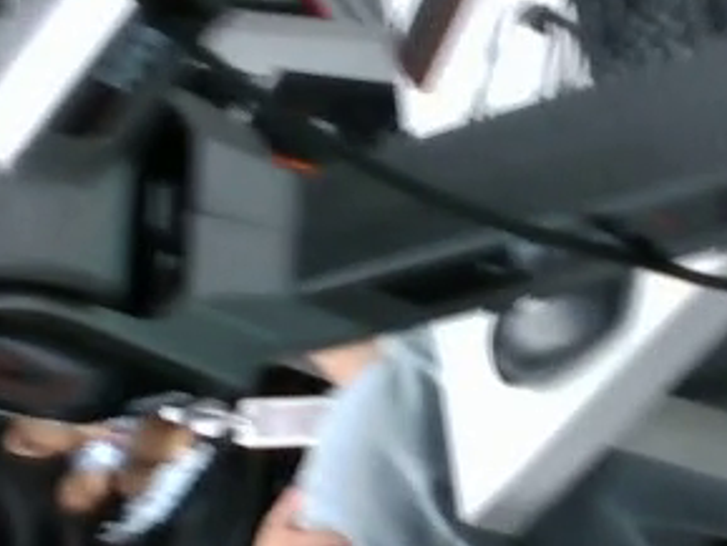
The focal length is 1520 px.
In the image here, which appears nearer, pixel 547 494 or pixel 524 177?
pixel 524 177

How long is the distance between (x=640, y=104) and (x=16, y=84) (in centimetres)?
15.1

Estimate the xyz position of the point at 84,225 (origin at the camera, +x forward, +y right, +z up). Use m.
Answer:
(0.384, -0.070, 0.012)

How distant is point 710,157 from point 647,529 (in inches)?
29.50

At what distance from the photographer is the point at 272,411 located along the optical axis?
1.385m

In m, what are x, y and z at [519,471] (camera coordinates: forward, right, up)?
(0.807, 0.083, -0.106)

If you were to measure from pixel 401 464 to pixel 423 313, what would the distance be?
62.2 cm

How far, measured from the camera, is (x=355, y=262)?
1.311 feet

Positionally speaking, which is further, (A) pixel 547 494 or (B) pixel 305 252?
(A) pixel 547 494

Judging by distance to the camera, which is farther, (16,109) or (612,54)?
(612,54)

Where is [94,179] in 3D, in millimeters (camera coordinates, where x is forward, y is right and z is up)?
(385, -68, 23)

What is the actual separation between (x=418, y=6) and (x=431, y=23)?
0.088 ft

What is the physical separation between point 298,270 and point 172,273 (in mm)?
34

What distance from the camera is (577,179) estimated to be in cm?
38.1

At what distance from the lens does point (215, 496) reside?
4.309 feet

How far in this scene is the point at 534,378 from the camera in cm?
79.2

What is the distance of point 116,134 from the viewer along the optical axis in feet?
1.216

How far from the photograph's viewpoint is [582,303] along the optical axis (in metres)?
0.759

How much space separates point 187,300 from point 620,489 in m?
0.698

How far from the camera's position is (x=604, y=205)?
14.80 inches

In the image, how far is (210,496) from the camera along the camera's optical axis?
131.2cm
